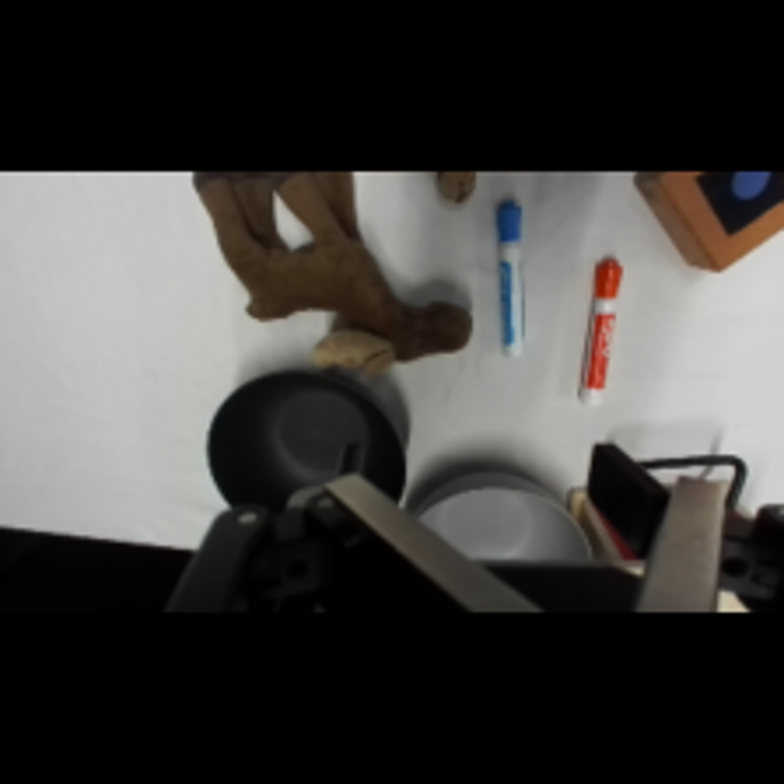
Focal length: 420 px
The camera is 37.1 centimetres above the table.
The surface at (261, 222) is 1.7 centimetres above the table.
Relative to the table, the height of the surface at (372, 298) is 4.8 centimetres.
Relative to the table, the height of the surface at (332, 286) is 5.2 centimetres.
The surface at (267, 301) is 4.2 centimetres above the table.
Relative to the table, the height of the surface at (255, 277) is 4.4 centimetres.
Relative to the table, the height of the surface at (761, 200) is 3.7 centimetres.
